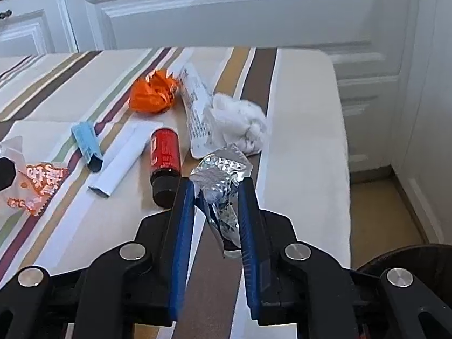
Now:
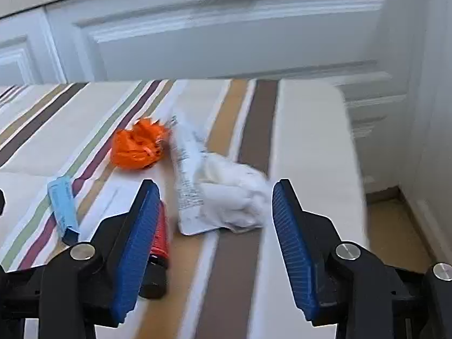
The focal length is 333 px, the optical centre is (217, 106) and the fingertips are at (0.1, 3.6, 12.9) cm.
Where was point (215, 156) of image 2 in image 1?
[221, 95]
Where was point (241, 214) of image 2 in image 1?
[242, 140]
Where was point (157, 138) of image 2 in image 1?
[170, 87]
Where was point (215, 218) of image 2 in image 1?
[220, 143]
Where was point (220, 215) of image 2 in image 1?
[224, 140]
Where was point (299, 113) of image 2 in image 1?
[294, 75]
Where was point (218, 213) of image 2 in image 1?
[223, 138]
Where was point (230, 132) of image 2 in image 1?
[234, 85]
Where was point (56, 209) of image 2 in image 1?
[81, 144]
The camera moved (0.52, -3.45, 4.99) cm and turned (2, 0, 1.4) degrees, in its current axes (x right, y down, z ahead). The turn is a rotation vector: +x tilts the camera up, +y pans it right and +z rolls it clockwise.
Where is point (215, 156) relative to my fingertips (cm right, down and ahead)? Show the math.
In image 1: (221, 95)
Lens distortion: small
With the camera's turn undone = (221, 95) rotated by (-2, 0, -1.4) degrees = (221, 107)
Parallax in y = 107 - 156 = -49 px
Pixels from centre = 107 - 106 = 1 px
Depth = (focal length * move down - pixels from centre * move ahead) / parallax = (333 * (-3.45) - 1 * 4.99) / (-49) = (-1148.85 - 4.99) / (-49) = -1153.84 / (-49) = 23.5 cm
Right of the camera = (x - centre x) * depth / focal length = (215 - 217) * 23.5 / 333 = -0.1 cm
Down from the camera = (y - centre y) * depth / focal length = (156 - 106) * 23.5 / 333 = 3.5 cm
Offset = (right, down, depth) - fingertips = (-0.1, 3.5, 23.5) - (0.1, 3.6, 12.9) = (-0.2, -0.1, 10.6) cm
Is that point where the fingertips would close? no
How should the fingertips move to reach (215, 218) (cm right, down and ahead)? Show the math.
In image 1: (220, 143)
Lens distortion: too large to triangulate
Depth ~ 21.2 cm
Right of the camera ~ -0.1 cm
Down from the camera ~ 7.4 cm
Offset = (right, down, depth) - fingertips = (-0.1, 7.4, 21.2) - (0.1, 3.6, 12.9) = (-0.2, 3.8, 8.3) cm
Is that point where the fingertips would close? no
